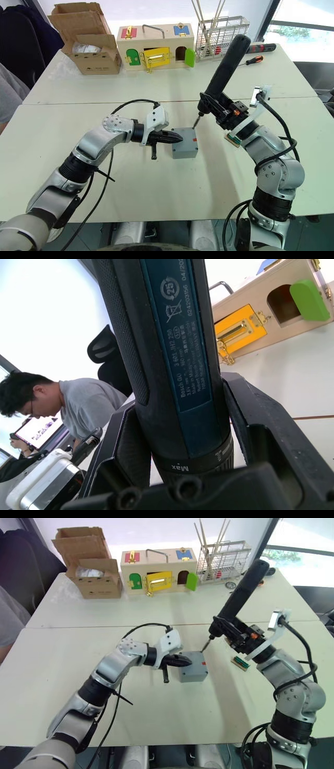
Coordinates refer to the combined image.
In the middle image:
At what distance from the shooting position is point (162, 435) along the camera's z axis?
0.073m

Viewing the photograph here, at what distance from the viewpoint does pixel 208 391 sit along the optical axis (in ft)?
0.225

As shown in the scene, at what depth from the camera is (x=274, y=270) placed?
0.875 ft

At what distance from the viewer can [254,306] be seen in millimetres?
301

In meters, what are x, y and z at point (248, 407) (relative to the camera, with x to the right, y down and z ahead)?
(0.025, 0.008, 0.062)

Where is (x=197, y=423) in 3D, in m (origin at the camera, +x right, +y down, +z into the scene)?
(0.011, 0.014, 0.070)

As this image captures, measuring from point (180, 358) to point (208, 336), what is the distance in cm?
1.2

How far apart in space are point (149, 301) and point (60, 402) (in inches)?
39.68

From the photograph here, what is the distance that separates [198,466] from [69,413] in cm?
94.9

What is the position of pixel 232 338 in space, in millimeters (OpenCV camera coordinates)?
(110, -74, 340)

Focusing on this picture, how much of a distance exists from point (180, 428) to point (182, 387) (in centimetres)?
1.5

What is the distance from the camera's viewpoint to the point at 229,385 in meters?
0.073

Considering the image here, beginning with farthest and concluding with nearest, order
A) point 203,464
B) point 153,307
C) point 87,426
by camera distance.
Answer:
point 87,426 > point 203,464 > point 153,307

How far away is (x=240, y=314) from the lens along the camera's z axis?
31.4 centimetres

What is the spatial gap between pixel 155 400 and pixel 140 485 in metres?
0.029

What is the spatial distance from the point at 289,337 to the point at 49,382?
0.960 meters

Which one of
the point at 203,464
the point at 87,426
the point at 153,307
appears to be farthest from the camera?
the point at 87,426

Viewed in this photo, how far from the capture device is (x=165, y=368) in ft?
0.202

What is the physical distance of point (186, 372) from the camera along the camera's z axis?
2.49 inches

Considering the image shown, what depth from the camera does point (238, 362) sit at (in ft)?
1.188

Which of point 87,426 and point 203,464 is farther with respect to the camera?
point 87,426

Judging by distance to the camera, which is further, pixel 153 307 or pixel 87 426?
pixel 87 426

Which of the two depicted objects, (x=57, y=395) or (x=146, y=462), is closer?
(x=146, y=462)
